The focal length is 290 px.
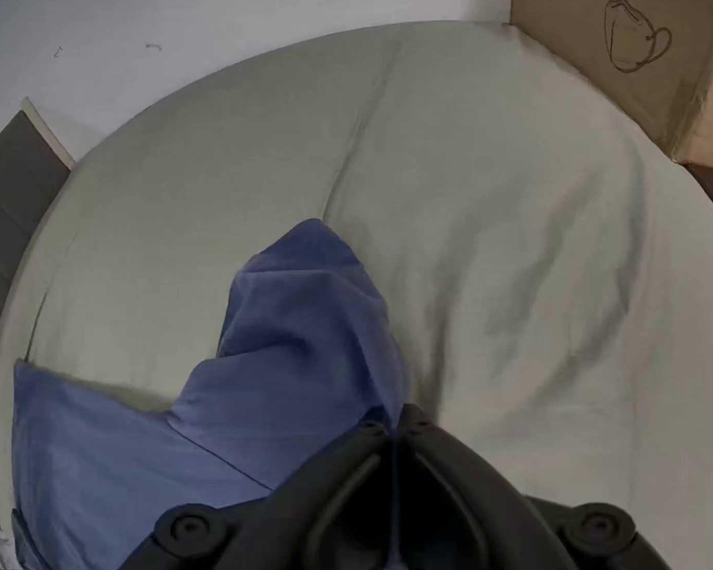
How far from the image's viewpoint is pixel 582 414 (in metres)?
0.117

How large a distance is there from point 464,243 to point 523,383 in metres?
0.096

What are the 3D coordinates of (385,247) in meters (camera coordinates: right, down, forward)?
(0.019, -0.025, 0.195)

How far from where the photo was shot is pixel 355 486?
0.064 metres

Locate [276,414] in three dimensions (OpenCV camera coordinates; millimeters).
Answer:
(-44, 68, 143)

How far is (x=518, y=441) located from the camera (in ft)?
0.399

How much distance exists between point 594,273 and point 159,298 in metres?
0.341

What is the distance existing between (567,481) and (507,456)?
0.040 metres

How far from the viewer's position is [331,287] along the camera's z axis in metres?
0.157

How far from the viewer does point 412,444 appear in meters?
0.075

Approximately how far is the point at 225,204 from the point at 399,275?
0.186 meters

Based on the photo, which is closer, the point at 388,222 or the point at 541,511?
the point at 541,511

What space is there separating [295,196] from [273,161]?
2.79 inches

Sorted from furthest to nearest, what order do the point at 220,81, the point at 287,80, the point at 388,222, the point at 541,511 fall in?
the point at 220,81 → the point at 287,80 → the point at 388,222 → the point at 541,511

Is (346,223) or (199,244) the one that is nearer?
(346,223)

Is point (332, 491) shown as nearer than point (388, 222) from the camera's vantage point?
Yes

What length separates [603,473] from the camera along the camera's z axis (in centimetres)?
9.8

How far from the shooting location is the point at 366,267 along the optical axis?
190 mm

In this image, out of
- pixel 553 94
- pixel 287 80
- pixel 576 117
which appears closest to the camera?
pixel 576 117

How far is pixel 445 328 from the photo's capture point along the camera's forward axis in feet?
0.525

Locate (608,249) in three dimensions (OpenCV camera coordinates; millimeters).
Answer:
(180, -26, 157)

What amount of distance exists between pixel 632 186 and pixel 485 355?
22.5 cm

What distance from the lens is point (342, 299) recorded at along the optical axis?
0.503ft
